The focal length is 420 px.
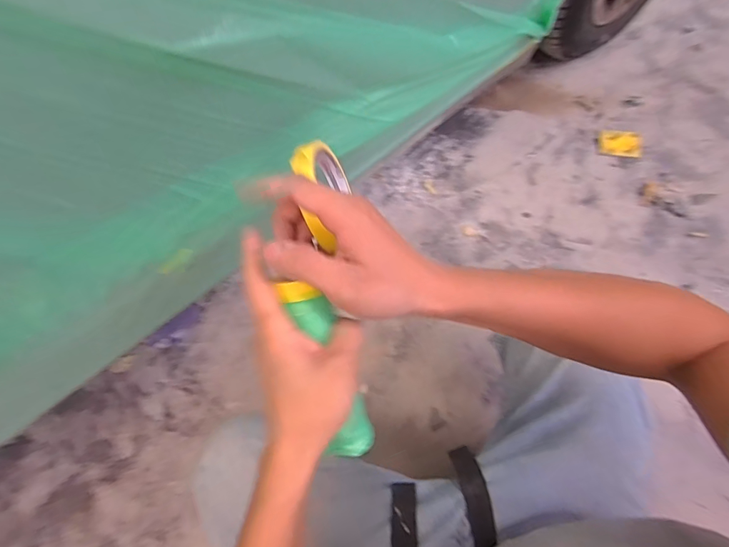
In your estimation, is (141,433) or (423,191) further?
(423,191)

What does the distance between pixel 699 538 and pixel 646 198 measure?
930 millimetres

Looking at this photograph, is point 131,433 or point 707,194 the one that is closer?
point 131,433

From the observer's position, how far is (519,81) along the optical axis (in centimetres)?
115.6

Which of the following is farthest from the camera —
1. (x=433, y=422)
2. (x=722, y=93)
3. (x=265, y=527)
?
(x=722, y=93)

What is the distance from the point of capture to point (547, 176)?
1.044 meters

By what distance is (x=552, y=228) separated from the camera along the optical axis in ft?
3.281

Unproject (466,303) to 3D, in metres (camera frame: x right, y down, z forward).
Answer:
(0.077, 0.022, 0.309)

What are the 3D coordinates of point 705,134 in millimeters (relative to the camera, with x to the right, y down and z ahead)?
(914, -372, 1068)

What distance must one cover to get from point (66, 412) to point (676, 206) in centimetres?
147.5

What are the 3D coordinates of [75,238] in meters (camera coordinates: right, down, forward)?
(-0.278, -0.034, 0.417)

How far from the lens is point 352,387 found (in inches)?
11.38

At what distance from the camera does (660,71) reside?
118.4cm

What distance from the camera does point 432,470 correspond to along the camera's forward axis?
0.810m

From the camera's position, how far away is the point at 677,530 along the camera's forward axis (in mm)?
322

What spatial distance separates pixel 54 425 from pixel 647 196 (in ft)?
4.757

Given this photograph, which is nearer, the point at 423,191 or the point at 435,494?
the point at 435,494

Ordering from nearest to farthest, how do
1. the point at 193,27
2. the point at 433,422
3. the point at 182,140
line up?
1. the point at 193,27
2. the point at 182,140
3. the point at 433,422

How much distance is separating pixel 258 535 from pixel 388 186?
87.2 cm

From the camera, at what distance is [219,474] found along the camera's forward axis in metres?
0.557

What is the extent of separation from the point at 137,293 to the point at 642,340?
0.558 meters

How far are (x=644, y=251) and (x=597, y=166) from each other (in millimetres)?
249

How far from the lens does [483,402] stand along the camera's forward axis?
2.797 feet
